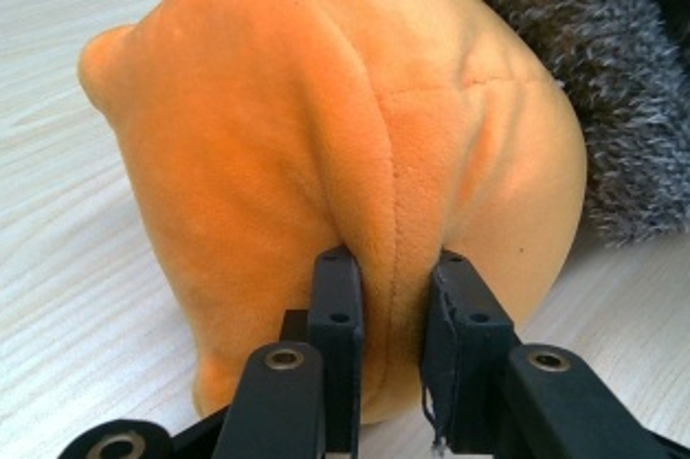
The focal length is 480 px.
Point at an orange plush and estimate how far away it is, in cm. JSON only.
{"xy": [359, 124], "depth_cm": 8.7}
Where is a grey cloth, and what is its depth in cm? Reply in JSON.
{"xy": [671, 82], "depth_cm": 14.2}
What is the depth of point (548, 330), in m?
0.174
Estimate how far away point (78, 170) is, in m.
0.208
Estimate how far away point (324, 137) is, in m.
0.089
